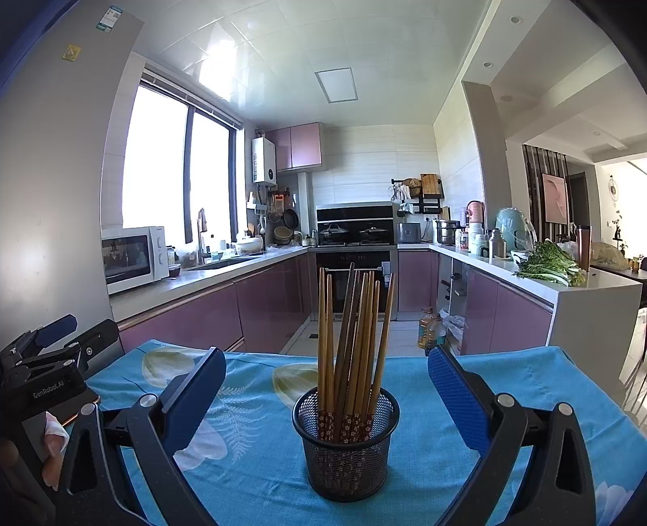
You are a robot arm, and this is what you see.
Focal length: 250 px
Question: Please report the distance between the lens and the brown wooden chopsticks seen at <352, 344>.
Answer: Close to 0.8 feet.

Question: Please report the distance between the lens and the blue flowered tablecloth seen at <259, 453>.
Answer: Close to 0.8 feet.

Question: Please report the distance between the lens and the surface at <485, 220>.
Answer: Close to 5.0 feet.

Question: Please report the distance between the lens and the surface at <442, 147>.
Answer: Close to 7.5 feet.

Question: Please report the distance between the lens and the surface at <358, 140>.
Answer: Close to 8.8 feet.

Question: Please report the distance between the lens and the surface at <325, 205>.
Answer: Close to 9.3 feet.

